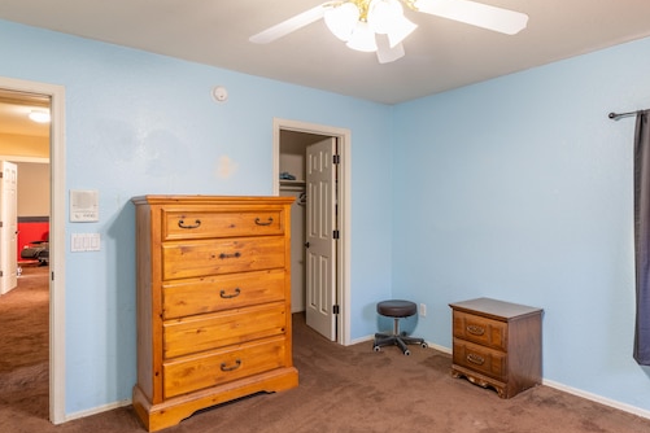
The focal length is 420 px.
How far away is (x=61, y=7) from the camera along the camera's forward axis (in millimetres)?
2382

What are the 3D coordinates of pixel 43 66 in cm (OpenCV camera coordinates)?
(-167, -89, 268)

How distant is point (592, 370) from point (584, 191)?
1230 mm

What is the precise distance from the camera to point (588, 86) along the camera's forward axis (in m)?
2.79

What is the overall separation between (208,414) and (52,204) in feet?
5.30

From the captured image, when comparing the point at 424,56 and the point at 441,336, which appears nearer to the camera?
the point at 424,56

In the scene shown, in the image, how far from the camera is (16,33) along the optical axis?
260 centimetres

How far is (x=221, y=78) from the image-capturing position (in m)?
3.30

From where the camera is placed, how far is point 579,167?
285 cm

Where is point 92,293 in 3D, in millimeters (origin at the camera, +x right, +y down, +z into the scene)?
(-1487, 500, 2821)

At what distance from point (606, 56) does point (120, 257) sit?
3480 millimetres

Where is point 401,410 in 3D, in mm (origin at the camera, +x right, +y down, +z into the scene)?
(500, 1261, 2690)

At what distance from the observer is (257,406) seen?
110 inches

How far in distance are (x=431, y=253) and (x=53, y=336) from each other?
9.73 ft

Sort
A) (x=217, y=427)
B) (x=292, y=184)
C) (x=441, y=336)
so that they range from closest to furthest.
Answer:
(x=217, y=427) < (x=441, y=336) < (x=292, y=184)

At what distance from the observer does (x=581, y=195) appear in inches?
111

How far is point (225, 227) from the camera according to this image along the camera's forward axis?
2813mm

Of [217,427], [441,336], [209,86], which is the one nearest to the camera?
[217,427]

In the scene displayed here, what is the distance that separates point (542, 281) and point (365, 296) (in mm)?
1699

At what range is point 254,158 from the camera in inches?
136

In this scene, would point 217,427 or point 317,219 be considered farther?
point 317,219

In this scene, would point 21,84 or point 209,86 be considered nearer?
point 21,84

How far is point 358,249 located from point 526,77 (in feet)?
6.84
